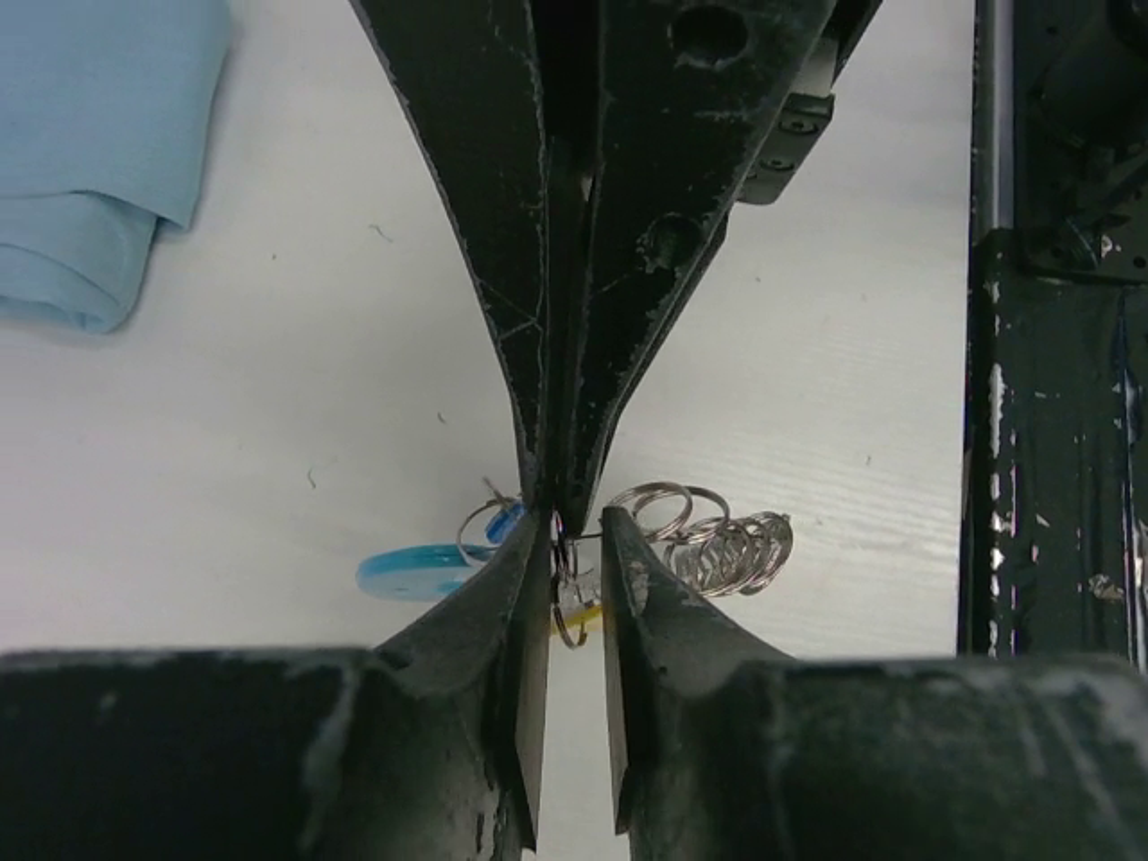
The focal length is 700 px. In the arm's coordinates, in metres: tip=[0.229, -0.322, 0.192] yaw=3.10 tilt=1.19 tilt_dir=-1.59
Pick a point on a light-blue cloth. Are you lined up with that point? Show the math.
Light-blue cloth: pixel (110, 81)
Where the gripper would land if lowered straight down: (573, 519)
Gap right in the picture ~ -0.244 m
Gap up in the picture ~ 0.252 m
Picture right, in the arm's axes = (cos(yaw), sin(yaw)) = (cos(3.10), sin(3.10)) = (-0.999, 0.042)
Picture up, in the arm's axes = (-sin(yaw), cos(yaw)) = (-0.042, -0.999)
Move = gap right * picture right + gap up * picture up = -0.244 * (-0.999, 0.042) + 0.252 * (-0.042, -0.999) = (0.233, -0.262) m
Target = tip + move = (0.229, -0.322) + (0.233, -0.262) = (0.462, -0.584) m
Distance to move = sqrt(0.233**2 + (-0.262)**2) = 0.351 m
Lined up (within 0.02 m)? 0.351 >= 0.02, so no
